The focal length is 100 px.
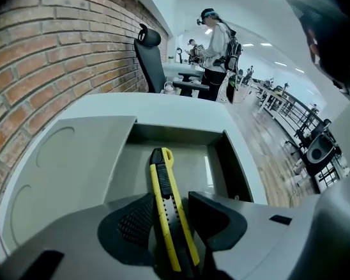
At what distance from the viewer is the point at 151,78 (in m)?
0.649

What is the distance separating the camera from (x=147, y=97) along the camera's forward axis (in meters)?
0.305

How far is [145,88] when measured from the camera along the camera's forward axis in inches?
42.51

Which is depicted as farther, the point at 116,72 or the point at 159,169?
the point at 116,72

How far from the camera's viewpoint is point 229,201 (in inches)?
2.49

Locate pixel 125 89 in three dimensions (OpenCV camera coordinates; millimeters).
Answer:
(-384, -402, 665)

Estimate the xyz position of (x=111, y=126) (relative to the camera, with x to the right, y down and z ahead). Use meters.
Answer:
(-0.086, -0.020, 0.115)

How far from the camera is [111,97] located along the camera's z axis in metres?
0.303

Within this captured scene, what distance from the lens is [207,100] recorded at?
1.086 feet

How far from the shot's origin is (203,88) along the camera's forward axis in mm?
560

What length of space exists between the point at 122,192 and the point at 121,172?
2.8 centimetres

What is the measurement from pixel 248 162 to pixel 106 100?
442mm

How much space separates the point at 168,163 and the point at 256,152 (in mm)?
1735

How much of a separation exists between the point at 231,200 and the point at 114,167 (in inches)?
4.22

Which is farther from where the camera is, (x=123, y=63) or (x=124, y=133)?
(x=123, y=63)

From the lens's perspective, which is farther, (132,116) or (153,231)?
(132,116)

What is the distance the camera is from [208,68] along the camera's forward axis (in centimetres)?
94.2
